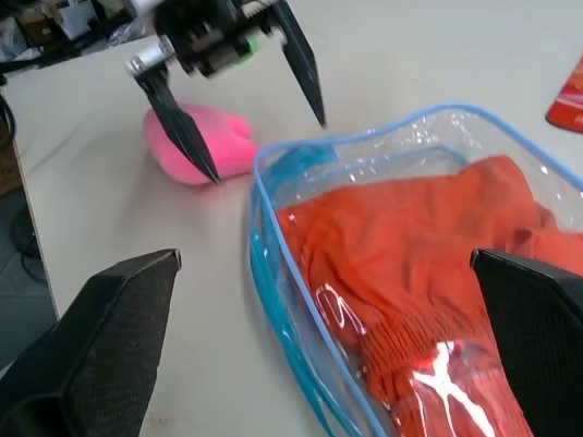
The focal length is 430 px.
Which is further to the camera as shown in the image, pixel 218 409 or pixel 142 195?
pixel 142 195

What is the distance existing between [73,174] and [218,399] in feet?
0.841

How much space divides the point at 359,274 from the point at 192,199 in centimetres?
15.9

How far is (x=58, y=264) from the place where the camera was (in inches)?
11.52

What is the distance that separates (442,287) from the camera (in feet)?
0.737

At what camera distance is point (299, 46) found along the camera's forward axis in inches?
10.25

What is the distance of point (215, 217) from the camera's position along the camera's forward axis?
1.051ft

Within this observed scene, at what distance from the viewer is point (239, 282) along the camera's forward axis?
275 mm

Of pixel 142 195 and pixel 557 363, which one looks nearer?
pixel 557 363

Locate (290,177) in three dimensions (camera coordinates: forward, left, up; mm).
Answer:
(315, 1, 30)

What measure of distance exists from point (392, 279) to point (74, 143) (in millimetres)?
340

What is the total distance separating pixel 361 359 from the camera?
207 mm

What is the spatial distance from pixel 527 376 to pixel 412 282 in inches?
5.96

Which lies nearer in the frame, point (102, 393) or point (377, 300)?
point (102, 393)

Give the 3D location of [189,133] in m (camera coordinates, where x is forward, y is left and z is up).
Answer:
(0.253, 0.060, 0.050)

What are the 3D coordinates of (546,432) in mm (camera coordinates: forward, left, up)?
(73, -44, -37)

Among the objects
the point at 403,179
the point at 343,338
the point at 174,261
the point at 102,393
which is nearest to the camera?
the point at 102,393

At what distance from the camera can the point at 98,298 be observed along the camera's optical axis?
7.0 cm

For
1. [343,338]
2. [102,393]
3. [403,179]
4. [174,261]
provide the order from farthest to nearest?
[403,179] > [343,338] > [174,261] > [102,393]

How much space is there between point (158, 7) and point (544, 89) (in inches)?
14.69

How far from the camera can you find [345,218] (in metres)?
0.265

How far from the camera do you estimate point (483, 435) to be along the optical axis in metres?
0.174
